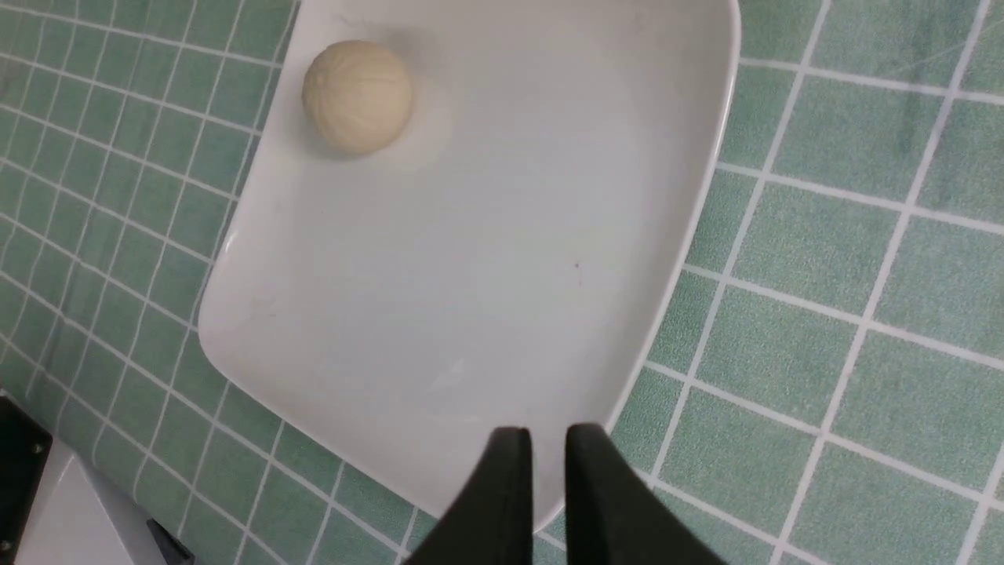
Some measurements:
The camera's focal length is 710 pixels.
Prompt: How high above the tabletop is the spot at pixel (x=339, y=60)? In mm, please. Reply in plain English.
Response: It's 47 millimeters up.

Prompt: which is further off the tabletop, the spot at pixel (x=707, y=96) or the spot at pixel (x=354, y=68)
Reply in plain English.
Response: It's the spot at pixel (x=354, y=68).

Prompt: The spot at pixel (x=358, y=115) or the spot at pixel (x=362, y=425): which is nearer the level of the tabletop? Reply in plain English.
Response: It's the spot at pixel (x=362, y=425).

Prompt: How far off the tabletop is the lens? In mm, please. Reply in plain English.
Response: It's 266 millimeters up.

